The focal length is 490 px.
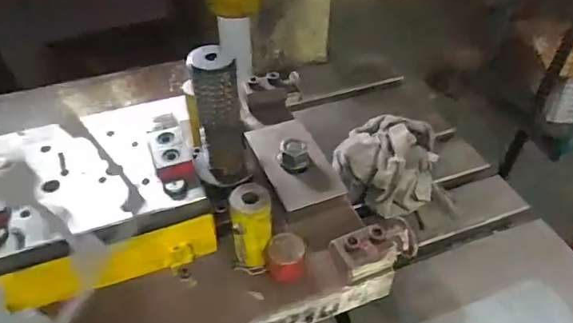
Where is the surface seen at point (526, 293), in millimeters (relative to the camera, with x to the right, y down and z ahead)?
(323, 178, 654)

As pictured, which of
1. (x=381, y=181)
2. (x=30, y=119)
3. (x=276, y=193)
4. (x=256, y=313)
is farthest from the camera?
(x=30, y=119)

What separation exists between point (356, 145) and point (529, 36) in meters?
2.041

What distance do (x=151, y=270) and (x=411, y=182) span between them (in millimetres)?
425

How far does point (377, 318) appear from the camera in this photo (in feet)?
2.087

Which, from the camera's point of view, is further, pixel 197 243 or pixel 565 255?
pixel 565 255

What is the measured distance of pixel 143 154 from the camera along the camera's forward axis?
0.548 metres

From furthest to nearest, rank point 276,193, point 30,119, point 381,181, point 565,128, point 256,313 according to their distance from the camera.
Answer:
point 565,128 > point 30,119 > point 381,181 > point 276,193 > point 256,313

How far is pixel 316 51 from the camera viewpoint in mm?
1079

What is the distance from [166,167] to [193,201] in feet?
0.223

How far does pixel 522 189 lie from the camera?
8.815ft

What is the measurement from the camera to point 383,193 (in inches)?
29.52

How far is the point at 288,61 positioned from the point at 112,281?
666 millimetres

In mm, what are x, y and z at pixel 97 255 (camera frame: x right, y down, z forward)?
(-153, 76, 398)

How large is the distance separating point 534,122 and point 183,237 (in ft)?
7.802

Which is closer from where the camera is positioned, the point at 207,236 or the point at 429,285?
the point at 207,236

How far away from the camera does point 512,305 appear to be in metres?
0.647

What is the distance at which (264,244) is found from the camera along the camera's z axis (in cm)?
51.0

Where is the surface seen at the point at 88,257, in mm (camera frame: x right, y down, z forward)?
(-158, 76, 392)

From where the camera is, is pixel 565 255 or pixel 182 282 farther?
pixel 565 255

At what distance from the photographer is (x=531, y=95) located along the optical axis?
2456mm

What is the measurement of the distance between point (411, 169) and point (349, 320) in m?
0.271

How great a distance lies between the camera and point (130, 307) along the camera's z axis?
0.511m
